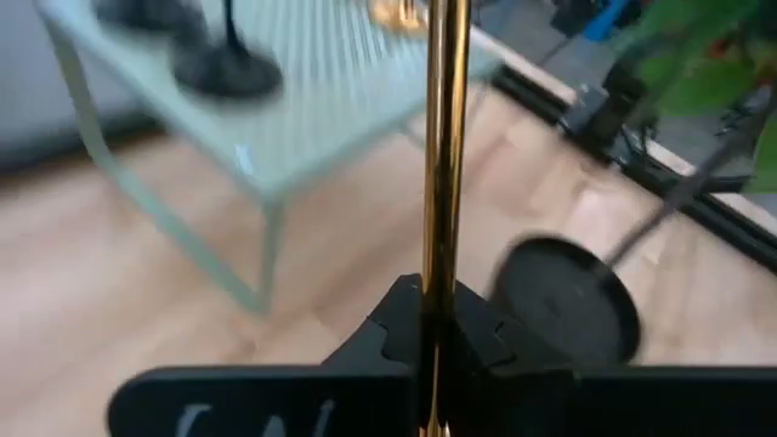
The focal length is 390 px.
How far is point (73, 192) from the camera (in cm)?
33.4
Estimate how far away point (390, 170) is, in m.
0.483
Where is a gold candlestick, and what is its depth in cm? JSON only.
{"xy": [441, 183], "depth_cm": 7.7}
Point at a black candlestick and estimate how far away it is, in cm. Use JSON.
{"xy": [222, 71], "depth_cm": 23.7}
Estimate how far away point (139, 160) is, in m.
0.375
